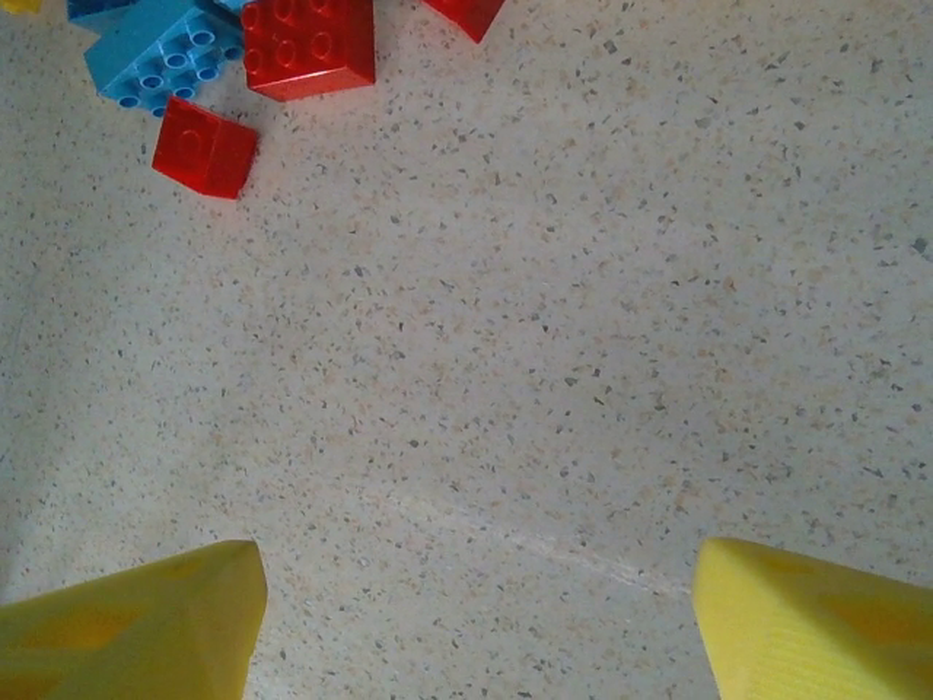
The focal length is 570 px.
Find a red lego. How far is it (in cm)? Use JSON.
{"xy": [309, 47], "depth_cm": 20.7}
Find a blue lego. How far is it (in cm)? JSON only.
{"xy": [166, 47], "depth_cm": 22.6}
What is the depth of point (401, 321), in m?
0.231
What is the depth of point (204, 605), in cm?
7.4
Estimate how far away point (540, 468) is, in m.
0.215
